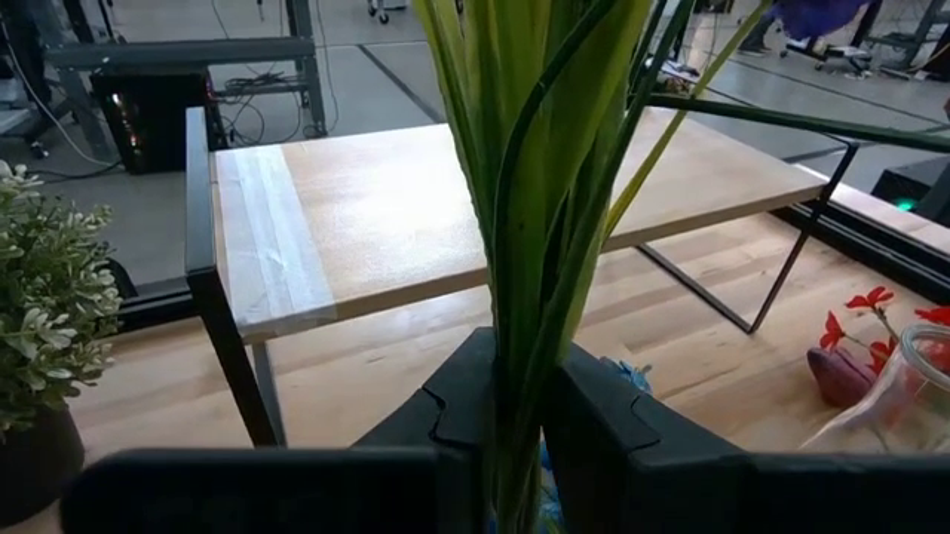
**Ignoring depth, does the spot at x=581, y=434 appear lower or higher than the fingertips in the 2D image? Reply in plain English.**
In the 2D image, the spot at x=581, y=434 appears lower than the fingertips.

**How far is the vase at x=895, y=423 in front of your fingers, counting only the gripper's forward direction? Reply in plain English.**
The gripper's remaining advance to be level with the vase at x=895, y=423 is 9.6 cm.

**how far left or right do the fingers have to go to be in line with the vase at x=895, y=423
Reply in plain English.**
To line the gripper up with the vase at x=895, y=423, it needs to move 19.2 cm right.

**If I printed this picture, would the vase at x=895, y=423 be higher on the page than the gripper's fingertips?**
No.

